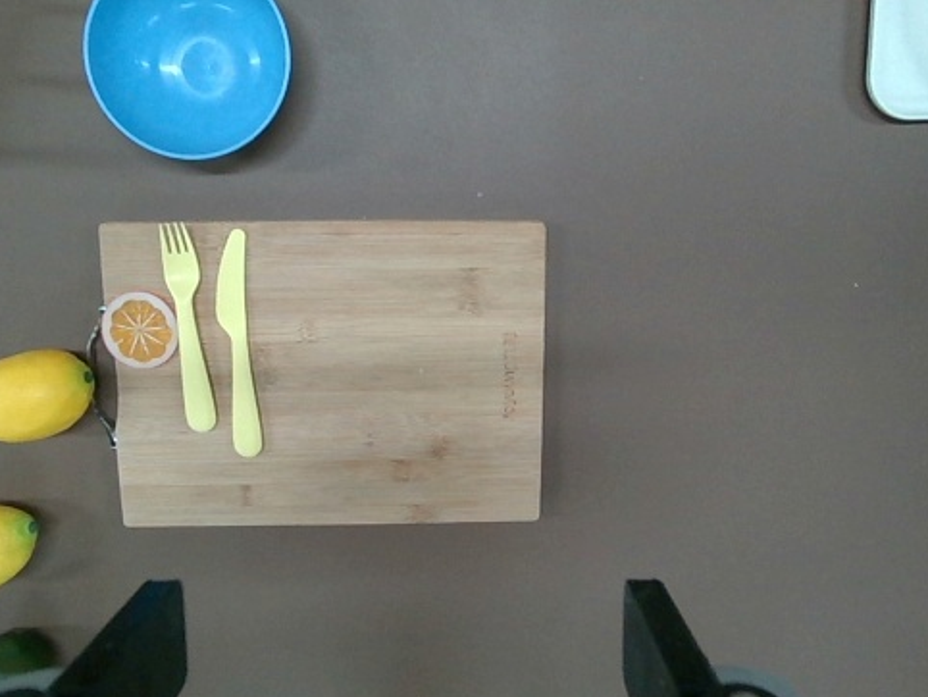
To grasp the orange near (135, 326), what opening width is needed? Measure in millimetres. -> 55
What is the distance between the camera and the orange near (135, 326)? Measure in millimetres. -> 553
